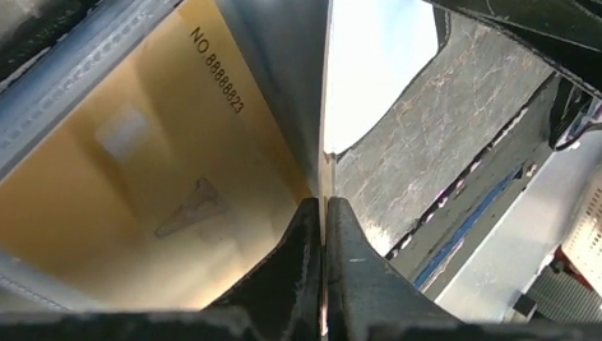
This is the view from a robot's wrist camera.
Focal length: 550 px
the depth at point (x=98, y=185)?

About 9.9 centimetres.

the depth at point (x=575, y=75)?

About 16.5 centimetres.

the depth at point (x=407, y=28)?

About 16.2 centimetres.

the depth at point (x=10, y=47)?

About 8.7 centimetres.

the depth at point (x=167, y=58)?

About 9.8 centimetres.

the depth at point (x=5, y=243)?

About 9.0 centimetres.

